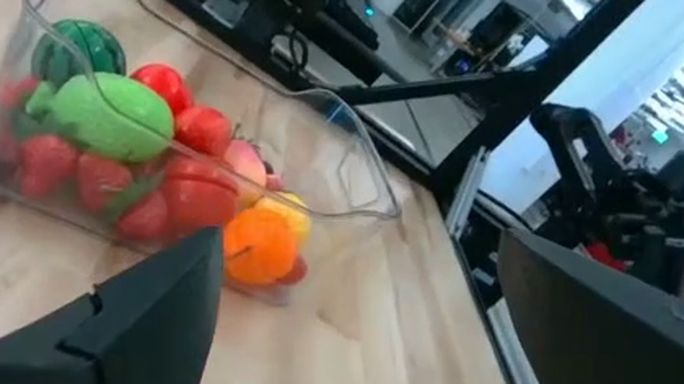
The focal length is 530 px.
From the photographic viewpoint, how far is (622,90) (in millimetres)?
3859

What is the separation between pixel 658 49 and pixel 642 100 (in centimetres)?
35.1

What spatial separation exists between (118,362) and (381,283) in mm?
349

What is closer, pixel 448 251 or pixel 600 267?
pixel 600 267

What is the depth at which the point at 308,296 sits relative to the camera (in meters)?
0.333

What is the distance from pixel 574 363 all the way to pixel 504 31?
4.023 m

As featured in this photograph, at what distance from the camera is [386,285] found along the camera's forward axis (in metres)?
0.404

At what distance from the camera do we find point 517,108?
727 mm

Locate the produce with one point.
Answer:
[142,153]

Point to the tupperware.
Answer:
[344, 139]

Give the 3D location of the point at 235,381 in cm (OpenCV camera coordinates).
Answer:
(-5.1, 9.0, 25.5)

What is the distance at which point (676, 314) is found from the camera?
72 mm

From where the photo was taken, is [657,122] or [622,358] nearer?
[622,358]

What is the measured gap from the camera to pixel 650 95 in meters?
3.706

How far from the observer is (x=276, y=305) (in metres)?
0.309

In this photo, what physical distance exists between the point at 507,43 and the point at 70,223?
3.916m

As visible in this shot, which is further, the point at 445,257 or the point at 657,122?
the point at 657,122

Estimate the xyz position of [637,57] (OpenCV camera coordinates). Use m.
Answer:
(2.053, -0.939, 3.698)

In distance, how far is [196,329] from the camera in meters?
0.087
